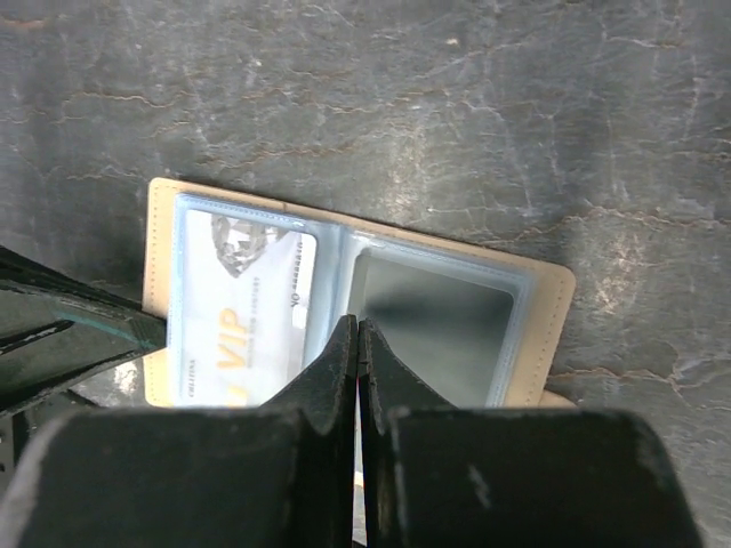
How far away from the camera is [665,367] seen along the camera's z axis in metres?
0.133

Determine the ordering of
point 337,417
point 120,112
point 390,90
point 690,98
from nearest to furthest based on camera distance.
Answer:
1. point 337,417
2. point 690,98
3. point 390,90
4. point 120,112

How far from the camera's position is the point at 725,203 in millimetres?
119

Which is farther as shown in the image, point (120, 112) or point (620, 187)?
point (120, 112)

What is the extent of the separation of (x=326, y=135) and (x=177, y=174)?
0.071 metres

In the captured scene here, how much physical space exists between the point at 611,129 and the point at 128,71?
7.22 inches

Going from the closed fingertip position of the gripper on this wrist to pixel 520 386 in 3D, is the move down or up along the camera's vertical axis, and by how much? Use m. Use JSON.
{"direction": "down", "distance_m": 0.020}

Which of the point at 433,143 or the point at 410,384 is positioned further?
the point at 433,143

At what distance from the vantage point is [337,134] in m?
0.156

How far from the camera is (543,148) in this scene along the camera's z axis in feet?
0.436

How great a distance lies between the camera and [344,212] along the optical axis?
16.1cm

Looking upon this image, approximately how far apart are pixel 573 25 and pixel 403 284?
9.2 cm

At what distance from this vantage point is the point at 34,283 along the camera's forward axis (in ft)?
0.541

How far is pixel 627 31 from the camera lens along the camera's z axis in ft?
0.392

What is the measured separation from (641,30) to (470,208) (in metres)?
0.065

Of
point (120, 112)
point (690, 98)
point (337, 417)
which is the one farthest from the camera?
point (120, 112)

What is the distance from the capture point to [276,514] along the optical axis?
0.032 meters

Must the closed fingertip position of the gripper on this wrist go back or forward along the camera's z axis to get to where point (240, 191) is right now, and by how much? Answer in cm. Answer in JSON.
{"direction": "forward", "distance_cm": 2.7}

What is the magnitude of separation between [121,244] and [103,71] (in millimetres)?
75

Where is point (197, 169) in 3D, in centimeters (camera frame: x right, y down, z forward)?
(-6.8, -4.3, 18.2)

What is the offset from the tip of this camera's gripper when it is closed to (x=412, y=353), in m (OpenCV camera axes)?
(0.020, 0.010, 0.010)

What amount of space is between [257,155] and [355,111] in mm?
43

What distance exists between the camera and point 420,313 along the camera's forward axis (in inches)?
6.14

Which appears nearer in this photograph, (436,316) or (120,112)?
(436,316)

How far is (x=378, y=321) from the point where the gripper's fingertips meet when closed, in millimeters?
15

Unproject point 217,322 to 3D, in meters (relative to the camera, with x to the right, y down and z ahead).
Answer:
(-0.058, 0.019, 0.178)

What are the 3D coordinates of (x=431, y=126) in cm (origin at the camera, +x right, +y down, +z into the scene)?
(2.2, -4.8, 14.4)
